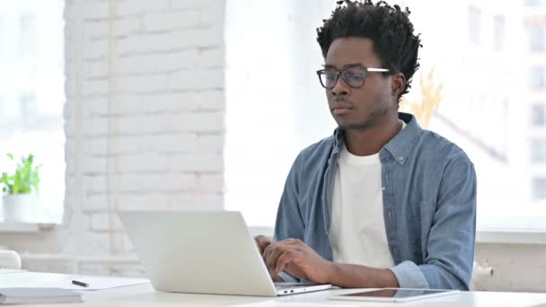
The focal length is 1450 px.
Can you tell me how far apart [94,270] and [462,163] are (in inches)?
100

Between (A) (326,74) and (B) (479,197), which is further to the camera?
(B) (479,197)

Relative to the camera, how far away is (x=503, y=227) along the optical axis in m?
4.86

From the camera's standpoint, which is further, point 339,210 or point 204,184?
point 204,184

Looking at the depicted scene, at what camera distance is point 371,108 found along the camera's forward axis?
11.7ft

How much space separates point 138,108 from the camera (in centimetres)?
556

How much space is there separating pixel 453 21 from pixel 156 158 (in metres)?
1.24

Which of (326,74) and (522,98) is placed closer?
(326,74)

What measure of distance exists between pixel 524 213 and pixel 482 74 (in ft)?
1.66

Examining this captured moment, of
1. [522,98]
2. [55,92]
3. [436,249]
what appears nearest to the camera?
[436,249]

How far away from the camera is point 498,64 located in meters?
4.98

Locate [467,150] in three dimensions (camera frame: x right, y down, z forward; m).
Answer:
(0.68, -0.01, 5.07)

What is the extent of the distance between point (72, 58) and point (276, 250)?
2977 millimetres

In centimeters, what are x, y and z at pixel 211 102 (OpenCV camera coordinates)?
(-23, -19, 532)

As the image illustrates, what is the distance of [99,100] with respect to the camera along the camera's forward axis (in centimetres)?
569

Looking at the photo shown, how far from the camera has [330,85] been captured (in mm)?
3497

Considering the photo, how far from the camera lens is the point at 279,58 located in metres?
5.54

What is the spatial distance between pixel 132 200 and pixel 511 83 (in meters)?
1.55

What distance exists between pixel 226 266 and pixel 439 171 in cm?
85

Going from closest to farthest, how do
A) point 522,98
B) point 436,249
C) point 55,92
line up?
point 436,249, point 522,98, point 55,92

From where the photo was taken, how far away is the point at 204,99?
5.34 m

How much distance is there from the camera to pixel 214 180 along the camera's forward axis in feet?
17.4

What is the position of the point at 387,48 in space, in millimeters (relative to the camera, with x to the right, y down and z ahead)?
(288, -263, 3651)
